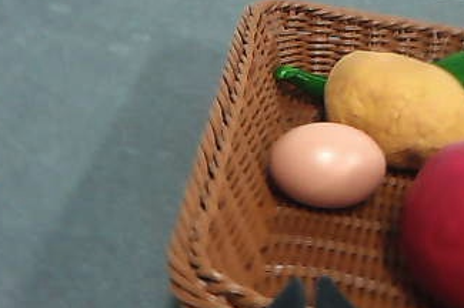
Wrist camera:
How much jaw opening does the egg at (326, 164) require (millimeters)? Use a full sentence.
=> The real width of the egg at (326, 164) is roughly 60 mm.
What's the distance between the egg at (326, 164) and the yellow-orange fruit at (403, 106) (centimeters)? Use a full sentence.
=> The distance from the egg at (326, 164) to the yellow-orange fruit at (403, 106) is 6.1 cm.
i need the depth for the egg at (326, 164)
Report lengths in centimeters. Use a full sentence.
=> The egg at (326, 164) is at a depth of 31.2 cm.
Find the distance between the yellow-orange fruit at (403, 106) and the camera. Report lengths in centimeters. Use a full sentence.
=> The yellow-orange fruit at (403, 106) has a depth from the camera of 34.5 cm.
